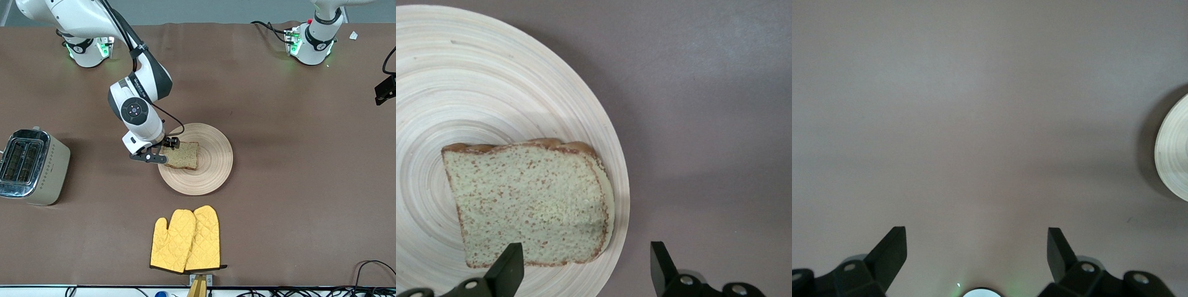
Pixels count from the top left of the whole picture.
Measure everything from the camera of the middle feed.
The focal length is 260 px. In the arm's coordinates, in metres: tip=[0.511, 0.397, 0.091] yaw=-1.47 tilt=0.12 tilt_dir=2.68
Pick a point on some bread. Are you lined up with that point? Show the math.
Bread: at (528, 202)
Where the gripper would land: (592, 223)
Offset right in the picture ≈ -0.050 m
Offset up in the picture ≈ 0.016 m
Picture right, in the arm's axes = (cos(yaw), sin(yaw)) = (cos(-1.47), sin(-1.47)) = (0.101, -0.995)
Picture up, in the arm's axes = (-sin(yaw), cos(yaw)) = (0.995, 0.101)
Move = offset right × picture right + offset up × picture up = -0.050 × (0.101, -0.995) + 0.016 × (0.995, 0.101) = (0.011, 0.051) m
Goal = tip + move = (0.511, 0.397) + (0.011, 0.051) = (0.522, 0.448) m
Length of the move = √(0.011² + 0.051²) = 0.052 m
Lined up (within 0.02 m)? 0.052 ≥ 0.02, so no
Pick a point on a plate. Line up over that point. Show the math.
Plate: at (489, 75)
Where the gripper would land: (592, 223)
Offset right in the picture ≈ -0.081 m
Offset up in the picture ≈ 0.114 m
Picture right, in the arm's axes = (cos(yaw), sin(yaw)) = (cos(-1.47), sin(-1.47)) = (0.101, -0.995)
Picture up, in the arm's axes = (-sin(yaw), cos(yaw)) = (0.995, 0.101)
Move = offset right × picture right + offset up × picture up = -0.081 × (0.101, -0.995) + 0.114 × (0.995, 0.101) = (0.105, 0.092) m
Goal = tip + move = (0.511, 0.397) + (0.105, 0.092) = (0.616, 0.489) m
Length of the move = √(0.105² + 0.092²) = 0.140 m
Lined up already (within 0.02 m)? 0.140 ≥ 0.02, so no
